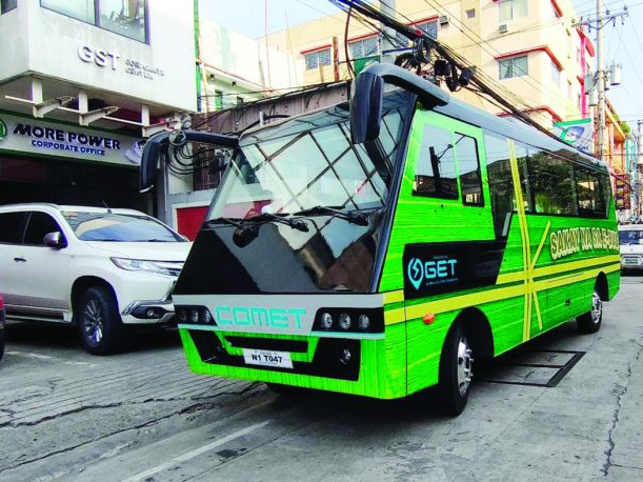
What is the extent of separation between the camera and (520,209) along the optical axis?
5.96 m

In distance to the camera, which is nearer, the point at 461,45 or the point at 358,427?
the point at 358,427

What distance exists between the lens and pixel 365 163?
4.38 meters

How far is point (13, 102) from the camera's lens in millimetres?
13165

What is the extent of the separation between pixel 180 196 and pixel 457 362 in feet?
46.7

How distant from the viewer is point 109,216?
8.27 metres

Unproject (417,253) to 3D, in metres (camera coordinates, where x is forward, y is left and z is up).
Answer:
(4.18, -0.70, -0.09)

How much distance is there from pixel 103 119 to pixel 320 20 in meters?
27.3

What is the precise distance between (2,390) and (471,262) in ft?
15.5

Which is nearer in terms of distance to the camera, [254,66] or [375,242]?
[375,242]

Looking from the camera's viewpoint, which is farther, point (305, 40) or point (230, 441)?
point (305, 40)

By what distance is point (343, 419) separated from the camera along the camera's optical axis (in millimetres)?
4748

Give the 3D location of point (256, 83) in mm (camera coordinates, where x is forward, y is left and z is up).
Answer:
(22871, 2583, 6231)

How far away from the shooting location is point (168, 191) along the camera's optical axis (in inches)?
700

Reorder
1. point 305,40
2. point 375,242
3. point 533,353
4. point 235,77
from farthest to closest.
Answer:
point 305,40, point 235,77, point 533,353, point 375,242

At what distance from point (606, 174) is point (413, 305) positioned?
7.57 metres

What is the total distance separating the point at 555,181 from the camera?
721 centimetres

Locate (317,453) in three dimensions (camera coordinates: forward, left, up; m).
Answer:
(4.01, 0.03, -1.48)

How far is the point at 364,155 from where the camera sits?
4.40 metres

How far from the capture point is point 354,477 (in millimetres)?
3572

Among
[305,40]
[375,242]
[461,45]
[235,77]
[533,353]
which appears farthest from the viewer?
[305,40]

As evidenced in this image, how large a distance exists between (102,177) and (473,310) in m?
13.7

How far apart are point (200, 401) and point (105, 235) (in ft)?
10.9
